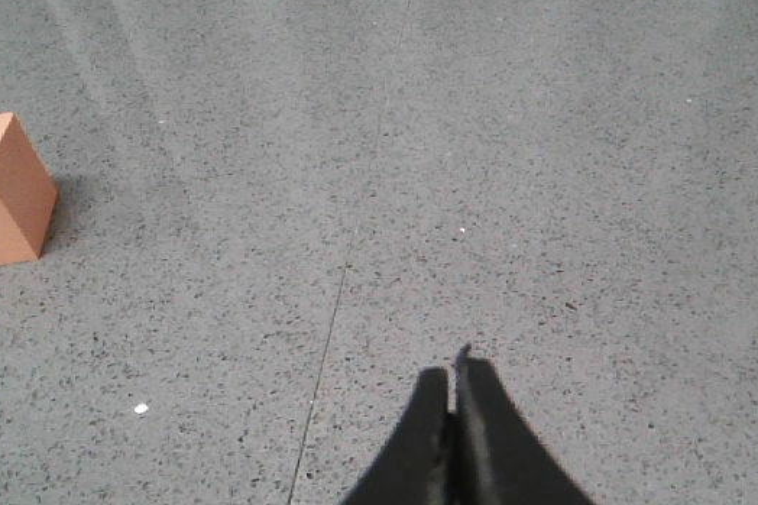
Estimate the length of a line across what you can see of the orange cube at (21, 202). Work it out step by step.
Actual span ≈ 7.7 cm
Endpoints: (21, 128), (21, 261)
Span in the image = 261 - 128 = 133 px
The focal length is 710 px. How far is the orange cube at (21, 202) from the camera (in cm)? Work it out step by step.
Depth = focal length * actual span / span in the image = 710 * 7.7 / 133 = 41.1 cm
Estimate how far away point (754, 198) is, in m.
0.428
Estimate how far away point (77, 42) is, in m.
0.592
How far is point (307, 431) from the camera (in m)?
0.322
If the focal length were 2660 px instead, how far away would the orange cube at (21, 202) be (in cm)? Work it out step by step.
Depth = focal length * actual span / span in the image = 2660 * 7.7 / 133 = 154.0 cm
